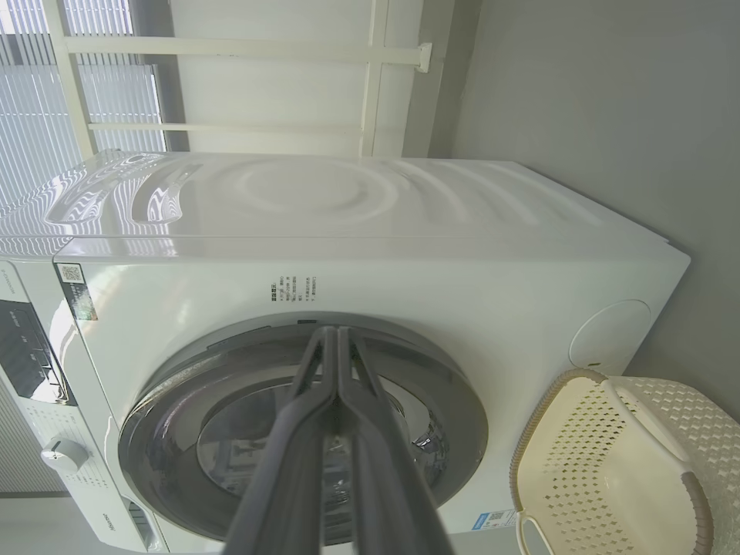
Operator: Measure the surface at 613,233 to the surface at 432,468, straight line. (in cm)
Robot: Somewhere around 39.6 centimeters.
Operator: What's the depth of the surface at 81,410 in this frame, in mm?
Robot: About 419 millimeters from the camera.
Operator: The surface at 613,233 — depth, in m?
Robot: It's about 0.517 meters away.
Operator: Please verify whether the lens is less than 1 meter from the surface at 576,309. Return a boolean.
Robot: true
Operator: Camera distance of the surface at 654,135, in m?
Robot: About 0.560 meters.
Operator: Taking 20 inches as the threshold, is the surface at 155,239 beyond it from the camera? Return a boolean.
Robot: false
